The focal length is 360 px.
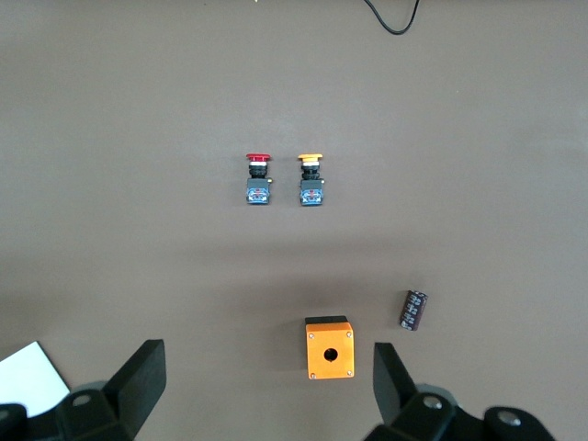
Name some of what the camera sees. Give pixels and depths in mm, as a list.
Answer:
- orange box [330,350]: 557 mm

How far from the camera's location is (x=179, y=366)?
0.612 metres

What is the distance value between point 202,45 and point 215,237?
1.005 feet

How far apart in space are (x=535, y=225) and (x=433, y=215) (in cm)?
18.0

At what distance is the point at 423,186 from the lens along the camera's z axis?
59.1 centimetres

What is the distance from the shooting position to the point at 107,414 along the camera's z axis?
0.341 feet

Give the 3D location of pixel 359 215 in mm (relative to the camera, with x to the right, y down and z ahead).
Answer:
(105, -11, 593)

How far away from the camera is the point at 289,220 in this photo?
23.28 inches

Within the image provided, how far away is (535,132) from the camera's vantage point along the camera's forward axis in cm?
58.7

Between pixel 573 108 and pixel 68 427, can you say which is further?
pixel 573 108

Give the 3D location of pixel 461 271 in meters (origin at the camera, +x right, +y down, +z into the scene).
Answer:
(0.284, 0.085, 0.608)

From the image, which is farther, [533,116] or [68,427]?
[533,116]

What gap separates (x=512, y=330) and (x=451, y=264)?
6.57 inches

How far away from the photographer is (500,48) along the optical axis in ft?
1.872

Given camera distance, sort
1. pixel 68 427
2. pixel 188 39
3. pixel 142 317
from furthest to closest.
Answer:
1. pixel 142 317
2. pixel 188 39
3. pixel 68 427

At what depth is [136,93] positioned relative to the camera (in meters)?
0.562

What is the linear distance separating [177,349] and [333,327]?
0.271m

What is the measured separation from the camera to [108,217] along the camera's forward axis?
0.581 meters
